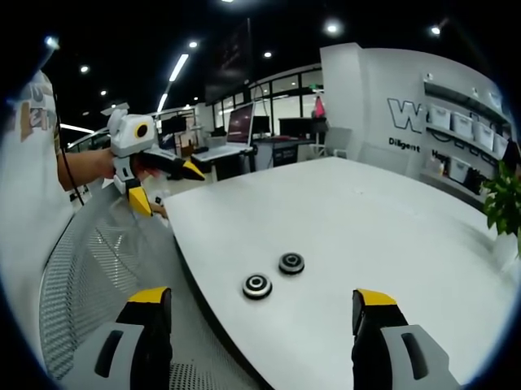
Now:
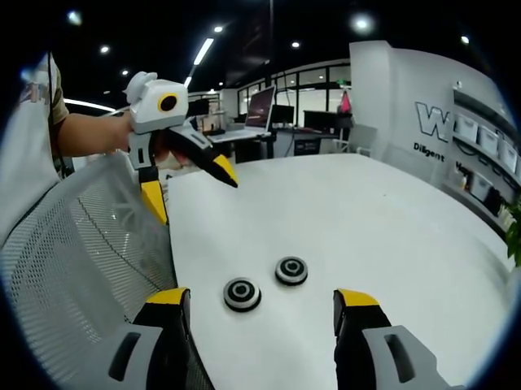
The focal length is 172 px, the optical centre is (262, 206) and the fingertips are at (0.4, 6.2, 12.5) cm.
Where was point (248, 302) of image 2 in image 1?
[263, 291]
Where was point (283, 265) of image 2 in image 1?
[284, 259]
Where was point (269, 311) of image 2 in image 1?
[279, 297]
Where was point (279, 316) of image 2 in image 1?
[288, 301]
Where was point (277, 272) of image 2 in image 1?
[280, 265]
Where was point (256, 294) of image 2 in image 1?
[268, 284]
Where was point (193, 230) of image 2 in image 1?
[198, 240]
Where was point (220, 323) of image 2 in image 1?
[242, 311]
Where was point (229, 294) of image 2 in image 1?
[247, 286]
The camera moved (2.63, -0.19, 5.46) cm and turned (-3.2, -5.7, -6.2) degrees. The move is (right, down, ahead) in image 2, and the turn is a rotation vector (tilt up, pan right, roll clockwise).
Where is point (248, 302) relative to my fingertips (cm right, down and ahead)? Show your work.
Match in image 1: (263, 291)
Lens distortion: significant, but it mostly cancels in the depth
With the camera's turn undone = (263, 291) rotated by (3.2, 5.7, 6.2) degrees = (271, 280)
Parallax in x = 271 - 248 = 23 px
Pixels from centre = 271 - 262 = 9 px
Depth = (focal length · move right - pixels from centre · move ahead) / parallax = (172 · 2.63 - 9 · 5.46) / 23 = (452.36 - 49.14) / 23 = 403.22 / 23 = 17.5 cm
Right of the camera ≈ -1.6 cm
Down from the camera ≈ 11.1 cm
From the fingertips = (right, down, depth) - fingertips = (-1.6, 11.1, 17.5) - (0.4, 6.2, 12.5) = (-2.0, 4.9, 5.0) cm
If I closed now, would that point be between the fingertips? no
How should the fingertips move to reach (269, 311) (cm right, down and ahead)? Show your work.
Match in image 1: (279, 297)
Lens distortion: too large to triangulate
Depth ≈ 17.4 cm
Right of the camera ≈ 0.7 cm
Down from the camera ≈ 12.3 cm
From the fingertips = (right, down, depth) - fingertips = (0.7, 12.3, 17.4) - (0.4, 6.2, 12.5) = (0.3, 6.1, 4.9) cm
If I closed now, would that point be between the fingertips? no
